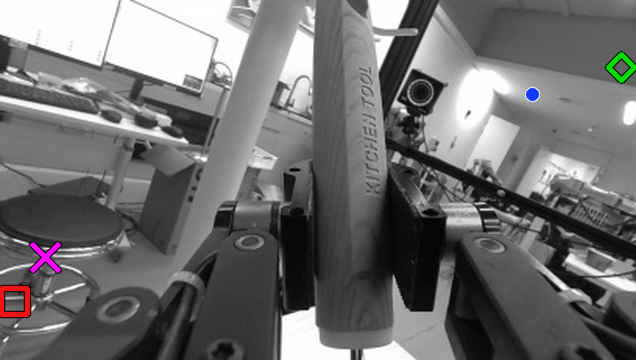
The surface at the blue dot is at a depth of 5.52 m.
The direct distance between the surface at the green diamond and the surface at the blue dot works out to 1.11 m.
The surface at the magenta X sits 0.87 m from the camera.
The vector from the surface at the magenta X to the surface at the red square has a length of 0.39 m.
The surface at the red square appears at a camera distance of 1.08 m.
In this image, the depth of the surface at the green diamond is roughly 4.66 m.
